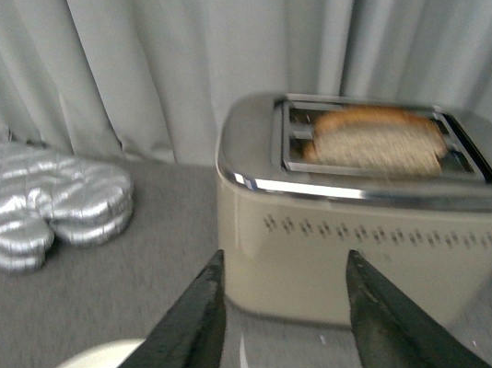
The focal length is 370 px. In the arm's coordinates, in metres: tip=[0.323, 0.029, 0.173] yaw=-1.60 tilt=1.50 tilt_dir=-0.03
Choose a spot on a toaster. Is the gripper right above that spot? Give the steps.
Toaster: pixel (437, 233)
Going straight down, the gripper lands: below the image
Gap right in the image ≈ 0.135 m
Gap up in the image ≈ 0.136 m
Image right, in the arm's axes = (cos(yaw), sin(yaw)) = (cos(-1.60), sin(-1.60)) = (-0.029, -1.000)
Image up, in the arm's axes = (-sin(yaw), cos(yaw)) = (1.000, -0.029)
Move = gap right × image right + gap up × image up = 0.135 × (-0.029, -1.000) + 0.136 × (1.000, -0.029) = (0.132, -0.139) m
Goal = tip + move = (0.323, 0.029) + (0.132, -0.139) = (0.455, -0.110) m
Length of the move = √(0.132² + (-0.139)²) = 0.192 m
Lined up (within 0.02 m)? 0.192 ≥ 0.02, so no
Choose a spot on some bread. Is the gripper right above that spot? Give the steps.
Bread: pixel (390, 140)
Going straight down, the gripper lands: below the image
Gap right in the image ≈ 0.099 m
Gap up in the image ≈ 0.175 m
Image right, in the arm's axes = (cos(yaw), sin(yaw)) = (cos(-1.60), sin(-1.60)) = (-0.029, -1.000)
Image up, in the arm's axes = (-sin(yaw), cos(yaw)) = (1.000, -0.029)
Move = gap right × image right + gap up × image up = 0.099 × (-0.029, -1.000) + 0.175 × (1.000, -0.029) = (0.172, -0.104) m
Goal = tip + move = (0.323, 0.029) + (0.172, -0.104) = (0.495, -0.075) m
Length of the move = √(0.172² + (-0.104)²) = 0.201 m
Lined up (within 0.02 m)? 0.201 ≥ 0.02, so no
